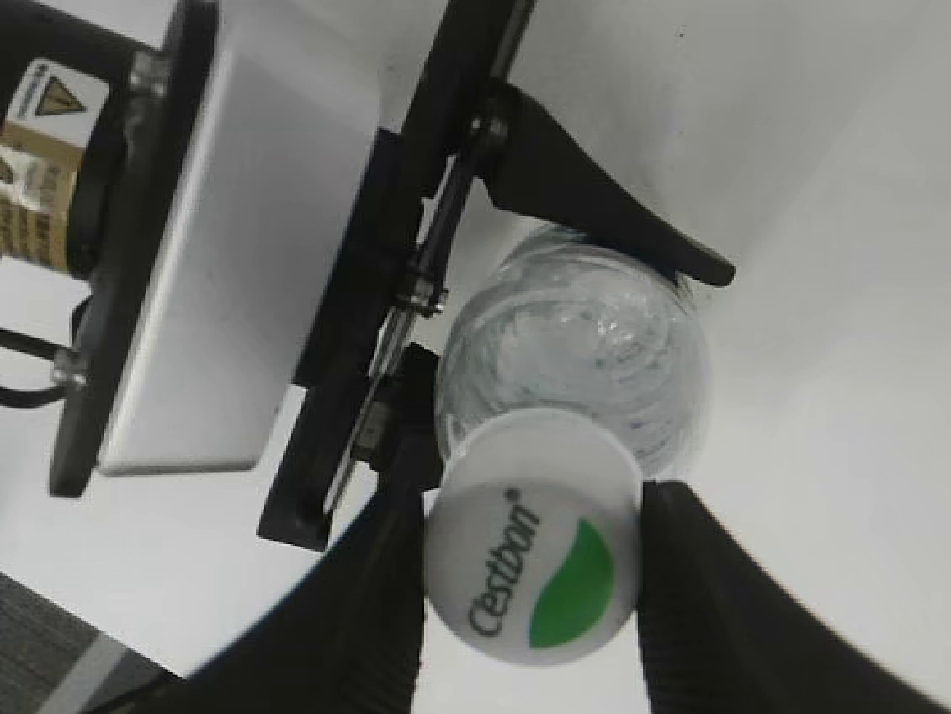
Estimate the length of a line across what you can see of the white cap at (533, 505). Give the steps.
True span ≈ 3.8 cm
Edges: (529, 666), (536, 408)
Apparent span = √((536 - 529)² + (666 - 408)²) = 258 px
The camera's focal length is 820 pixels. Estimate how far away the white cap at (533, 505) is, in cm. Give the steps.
Distance from the camera = focal length × true span / apparent span = 820 × 3.8 / 258 = 12.1 cm
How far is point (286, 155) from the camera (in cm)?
11.3
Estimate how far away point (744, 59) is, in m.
0.278
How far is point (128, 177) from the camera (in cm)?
11.8
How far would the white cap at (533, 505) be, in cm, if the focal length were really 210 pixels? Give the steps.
Distance from the camera = focal length × true span / apparent span = 210 × 3.8 / 258 = 3.1 cm
